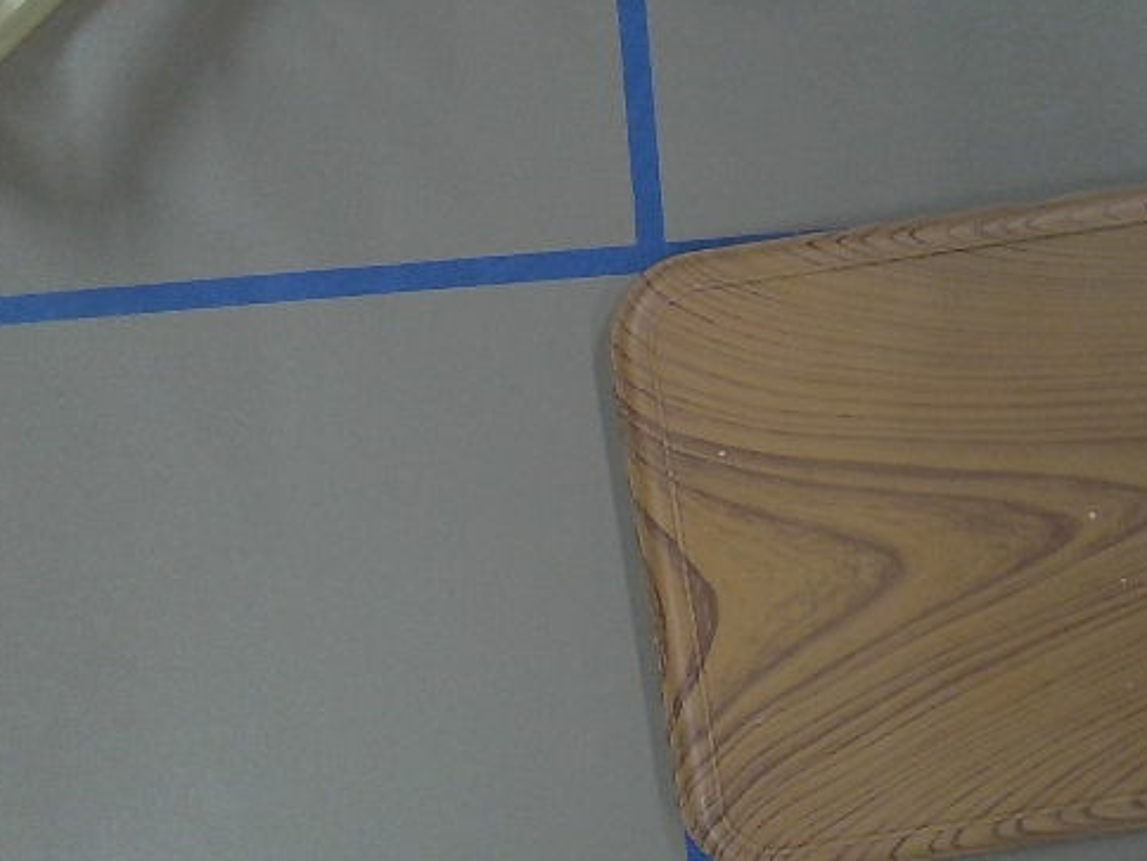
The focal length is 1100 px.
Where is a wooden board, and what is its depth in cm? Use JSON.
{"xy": [994, 480], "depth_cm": 37.4}
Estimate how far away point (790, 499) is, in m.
0.374
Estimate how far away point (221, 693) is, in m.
0.385
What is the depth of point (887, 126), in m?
0.387
